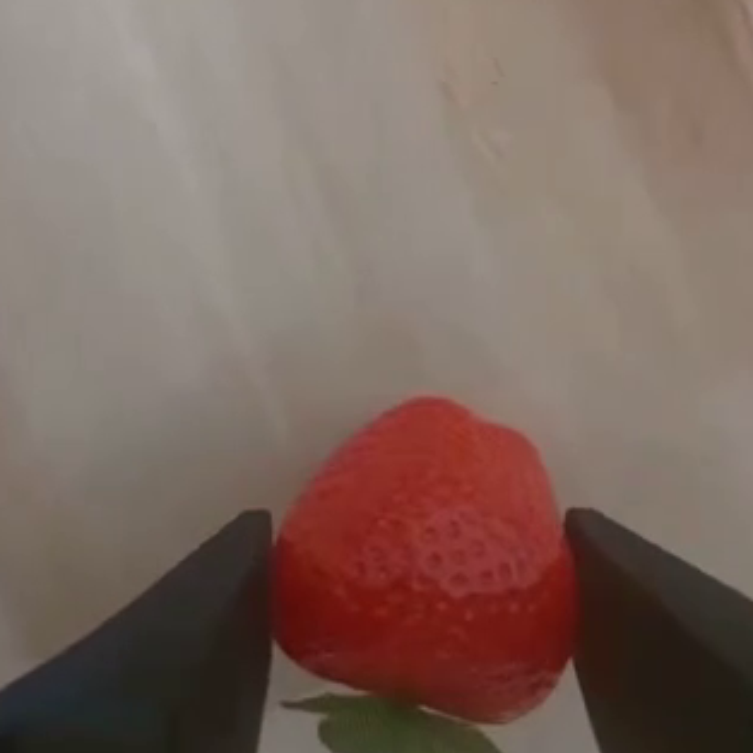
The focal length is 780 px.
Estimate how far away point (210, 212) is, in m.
0.122
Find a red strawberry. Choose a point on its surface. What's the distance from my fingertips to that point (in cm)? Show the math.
Where the fingertips would meet: at (423, 536), depth: about 10.9 cm
Red strawberry: at (422, 544), depth: about 9.0 cm
Ahead = object depth - fingertip depth = 9.0 - 10.9 = -1.9 cm
Right of the fingertips: about -0.2 cm
Down from the fingertips: about -0.2 cm
Distance = sqrt(ahead^2 + right^2 + down^2) = sqrt((-1.9)^2 + (-0.2)^2 + (-0.2)^2) = 1.9 cm
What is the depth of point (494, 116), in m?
0.120
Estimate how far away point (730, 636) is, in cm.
6.9
